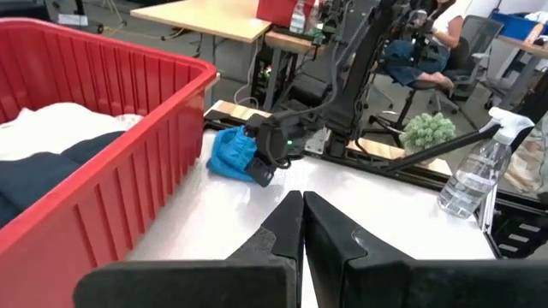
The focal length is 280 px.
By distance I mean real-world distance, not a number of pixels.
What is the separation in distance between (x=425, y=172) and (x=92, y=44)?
88.9cm

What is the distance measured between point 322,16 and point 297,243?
249.5 cm

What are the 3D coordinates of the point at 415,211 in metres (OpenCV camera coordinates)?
(0.344, 0.133, 0.682)

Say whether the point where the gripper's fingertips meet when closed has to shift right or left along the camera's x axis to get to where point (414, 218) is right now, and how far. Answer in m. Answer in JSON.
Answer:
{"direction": "right", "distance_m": 0.321}

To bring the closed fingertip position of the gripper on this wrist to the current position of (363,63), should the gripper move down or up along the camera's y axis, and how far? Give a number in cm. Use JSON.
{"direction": "up", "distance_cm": 22.1}

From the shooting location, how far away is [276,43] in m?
1.990

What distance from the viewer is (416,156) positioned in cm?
74.1

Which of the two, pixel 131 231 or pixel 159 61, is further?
pixel 159 61

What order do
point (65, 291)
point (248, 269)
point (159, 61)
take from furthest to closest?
point (159, 61), point (65, 291), point (248, 269)

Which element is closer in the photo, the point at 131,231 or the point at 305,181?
the point at 131,231

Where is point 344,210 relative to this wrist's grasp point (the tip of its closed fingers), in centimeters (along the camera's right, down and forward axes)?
(14.7, 10.4, 53.2)

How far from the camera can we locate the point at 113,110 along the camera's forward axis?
0.625 meters

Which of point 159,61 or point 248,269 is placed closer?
point 248,269

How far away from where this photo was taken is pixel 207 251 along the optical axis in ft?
1.614

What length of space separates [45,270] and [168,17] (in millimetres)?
1819

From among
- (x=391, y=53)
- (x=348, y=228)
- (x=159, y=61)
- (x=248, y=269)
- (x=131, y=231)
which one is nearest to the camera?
(x=248, y=269)

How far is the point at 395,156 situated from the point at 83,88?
0.834 meters

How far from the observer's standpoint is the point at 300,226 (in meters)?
0.077

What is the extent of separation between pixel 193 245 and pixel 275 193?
22.1 centimetres

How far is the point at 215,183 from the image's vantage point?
25.22 inches

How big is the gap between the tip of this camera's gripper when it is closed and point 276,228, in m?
0.037

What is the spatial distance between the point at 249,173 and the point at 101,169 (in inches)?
12.00

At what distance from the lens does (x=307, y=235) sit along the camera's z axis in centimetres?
9.3

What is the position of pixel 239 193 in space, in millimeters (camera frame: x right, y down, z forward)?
(-83, 81, 625)

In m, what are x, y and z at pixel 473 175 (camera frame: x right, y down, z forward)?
(0.462, 0.042, 0.646)

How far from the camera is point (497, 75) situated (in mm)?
3458

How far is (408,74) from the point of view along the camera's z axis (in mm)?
2273
